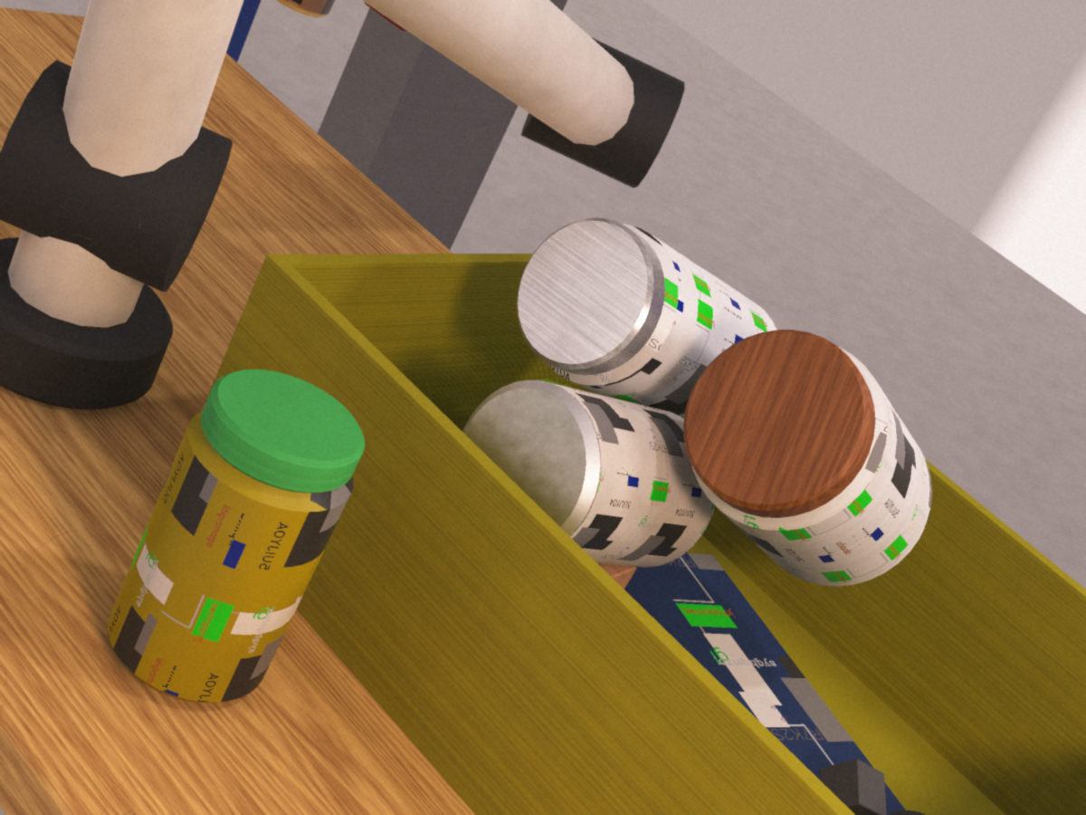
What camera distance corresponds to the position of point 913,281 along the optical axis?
4648 millimetres

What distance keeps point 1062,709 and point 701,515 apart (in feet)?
0.701

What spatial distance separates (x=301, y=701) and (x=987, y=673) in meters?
0.358

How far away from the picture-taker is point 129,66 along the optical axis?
709 millimetres

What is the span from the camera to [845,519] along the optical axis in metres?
0.715

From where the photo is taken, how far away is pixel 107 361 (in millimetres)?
781

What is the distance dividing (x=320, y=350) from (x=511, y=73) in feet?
0.948

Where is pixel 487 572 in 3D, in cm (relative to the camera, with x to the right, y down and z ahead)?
(-2.2, 6.5, 66.6)

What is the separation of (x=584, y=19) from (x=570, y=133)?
4.519 metres

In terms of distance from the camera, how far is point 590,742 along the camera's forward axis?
638mm

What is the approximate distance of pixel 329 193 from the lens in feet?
3.732

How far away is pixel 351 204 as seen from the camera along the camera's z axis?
1.138 m

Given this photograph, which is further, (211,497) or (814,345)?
(814,345)

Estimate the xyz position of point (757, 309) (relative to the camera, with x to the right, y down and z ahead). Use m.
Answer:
(0.106, -0.048, 0.839)

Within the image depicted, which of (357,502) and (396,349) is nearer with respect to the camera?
(357,502)

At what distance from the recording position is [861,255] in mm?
4631

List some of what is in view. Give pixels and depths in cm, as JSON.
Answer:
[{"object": "jar", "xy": [628, 313], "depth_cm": 73.4}, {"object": "can", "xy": [597, 469], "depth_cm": 69.1}]

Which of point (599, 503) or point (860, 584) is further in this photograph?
point (860, 584)
